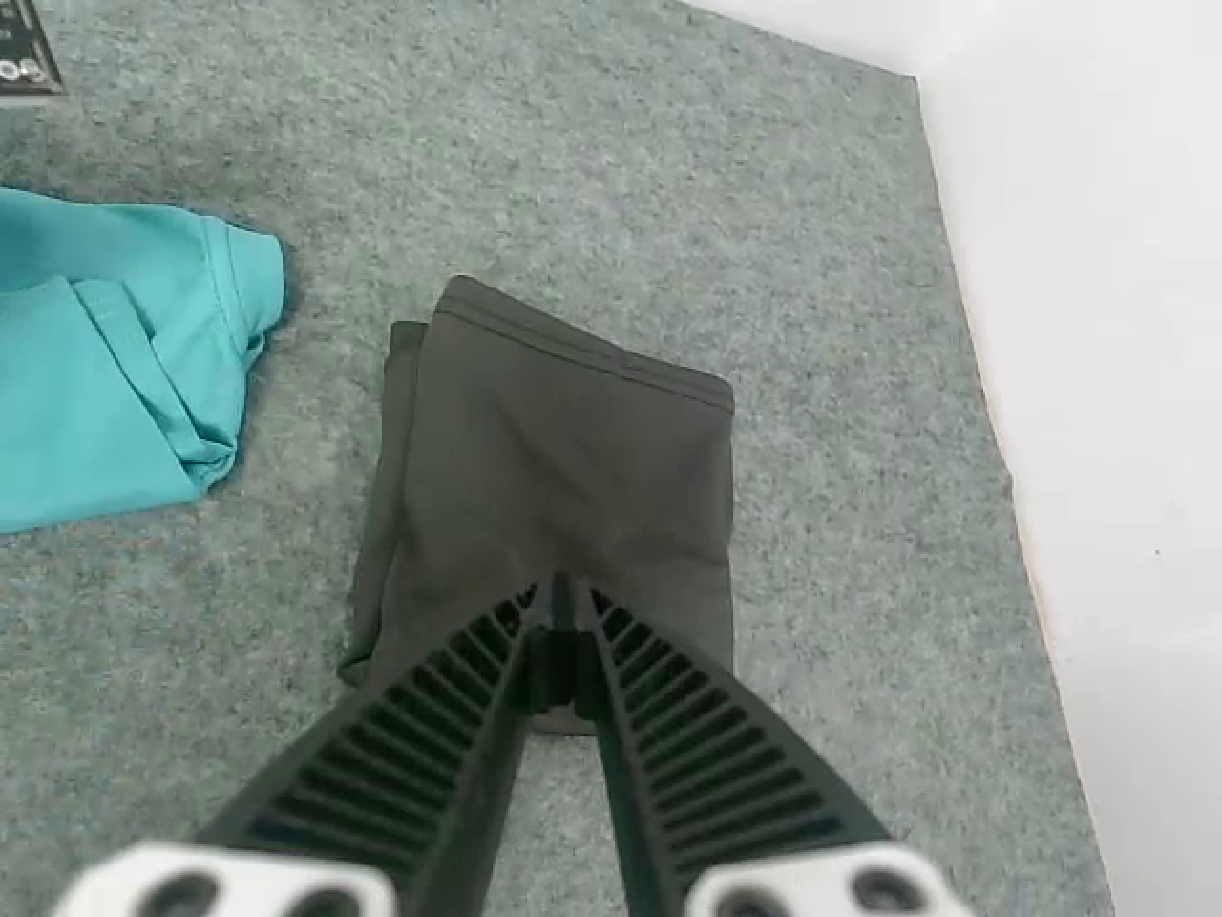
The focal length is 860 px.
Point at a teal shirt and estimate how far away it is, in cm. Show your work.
Pixel: (138, 310)
Edges: (142, 207), (142, 507)
Size in pixels = 507 - 207 = 300 px
True size: about 11.6 cm
Distance = focal length * true size / size in pixels = 860 * 11.6 / 300 = 33.3 cm
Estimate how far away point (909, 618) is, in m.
0.46
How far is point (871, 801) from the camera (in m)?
0.42
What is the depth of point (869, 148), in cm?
57.3
